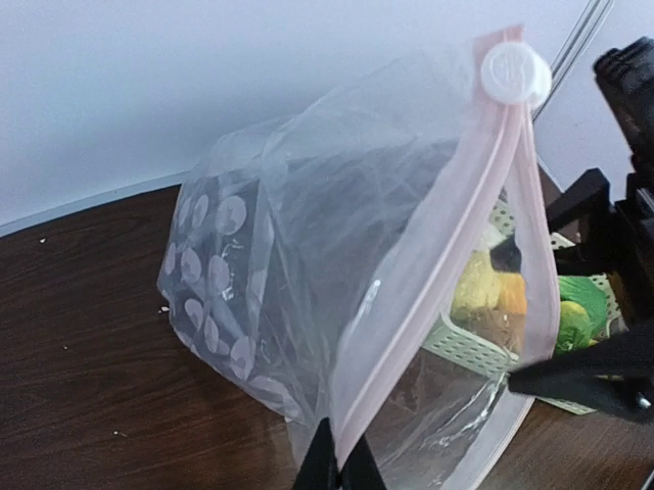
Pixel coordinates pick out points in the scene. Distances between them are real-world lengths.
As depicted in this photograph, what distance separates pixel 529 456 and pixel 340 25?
1.878ft

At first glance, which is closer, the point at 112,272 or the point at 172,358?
the point at 172,358

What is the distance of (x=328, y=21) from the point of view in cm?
35.4

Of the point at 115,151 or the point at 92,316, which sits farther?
the point at 115,151

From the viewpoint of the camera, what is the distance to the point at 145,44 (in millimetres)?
281

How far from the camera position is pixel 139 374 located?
293 mm

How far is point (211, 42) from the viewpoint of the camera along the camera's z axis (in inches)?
12.47

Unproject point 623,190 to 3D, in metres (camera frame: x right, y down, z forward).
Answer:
(0.575, -0.130, 0.513)

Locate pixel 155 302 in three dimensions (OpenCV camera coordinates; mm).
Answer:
(-195, 51, 337)

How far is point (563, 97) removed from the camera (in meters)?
0.584

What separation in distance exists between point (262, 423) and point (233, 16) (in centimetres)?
42.2

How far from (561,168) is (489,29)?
0.368 metres

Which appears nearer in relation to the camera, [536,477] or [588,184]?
[588,184]

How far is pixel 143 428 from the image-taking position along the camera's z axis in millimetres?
266

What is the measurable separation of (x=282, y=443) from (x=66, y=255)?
337 mm

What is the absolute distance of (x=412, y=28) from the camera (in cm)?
40.0

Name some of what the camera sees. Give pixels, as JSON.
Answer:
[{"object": "white slider", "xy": [515, 74]}, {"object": "pink zipper", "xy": [439, 276]}]

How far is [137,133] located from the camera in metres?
0.365
